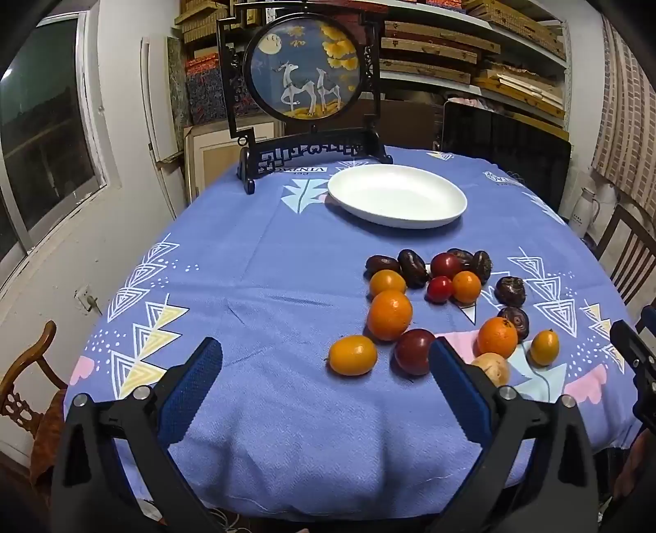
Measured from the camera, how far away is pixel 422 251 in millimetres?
341

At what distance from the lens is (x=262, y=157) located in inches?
21.76

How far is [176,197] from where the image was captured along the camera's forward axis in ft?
4.54

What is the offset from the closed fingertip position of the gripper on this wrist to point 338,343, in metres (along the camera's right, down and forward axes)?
(0.012, 0.027, 0.075)

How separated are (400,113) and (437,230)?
111.5 cm

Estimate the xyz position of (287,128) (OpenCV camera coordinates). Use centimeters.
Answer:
(-20.2, -77.0, 121.4)

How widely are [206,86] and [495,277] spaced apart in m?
1.77

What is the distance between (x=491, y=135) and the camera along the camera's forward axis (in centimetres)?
102.6

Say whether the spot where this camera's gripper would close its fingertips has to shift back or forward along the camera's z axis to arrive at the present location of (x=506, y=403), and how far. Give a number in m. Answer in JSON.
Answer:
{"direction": "back", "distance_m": 0.075}

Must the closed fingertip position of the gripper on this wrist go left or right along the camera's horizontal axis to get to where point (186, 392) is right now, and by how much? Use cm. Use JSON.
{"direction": "left", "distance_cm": 5.0}

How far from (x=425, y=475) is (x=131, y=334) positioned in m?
0.33

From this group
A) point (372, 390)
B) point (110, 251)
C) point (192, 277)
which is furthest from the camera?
point (110, 251)

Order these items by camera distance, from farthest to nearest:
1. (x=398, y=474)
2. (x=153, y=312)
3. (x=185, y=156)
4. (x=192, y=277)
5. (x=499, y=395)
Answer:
(x=185, y=156)
(x=192, y=277)
(x=153, y=312)
(x=398, y=474)
(x=499, y=395)

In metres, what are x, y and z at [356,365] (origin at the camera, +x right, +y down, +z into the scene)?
(0.026, 0.078, 0.195)

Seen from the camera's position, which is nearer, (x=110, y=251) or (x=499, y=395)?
(x=499, y=395)

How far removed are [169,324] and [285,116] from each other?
50.8 centimetres

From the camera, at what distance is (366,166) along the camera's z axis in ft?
1.70

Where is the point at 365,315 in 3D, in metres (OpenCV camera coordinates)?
(0.043, 0.048, 0.261)

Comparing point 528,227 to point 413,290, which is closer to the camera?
point 413,290

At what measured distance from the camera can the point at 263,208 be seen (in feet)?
1.48

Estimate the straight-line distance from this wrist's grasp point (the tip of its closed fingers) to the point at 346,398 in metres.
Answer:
0.10

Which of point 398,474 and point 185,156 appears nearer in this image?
point 398,474

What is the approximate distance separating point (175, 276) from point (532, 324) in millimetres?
474

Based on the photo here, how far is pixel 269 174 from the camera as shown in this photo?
0.59 m

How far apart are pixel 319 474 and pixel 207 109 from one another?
1.79 meters

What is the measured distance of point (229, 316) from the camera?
0.853ft

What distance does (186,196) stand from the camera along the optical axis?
1.48 m
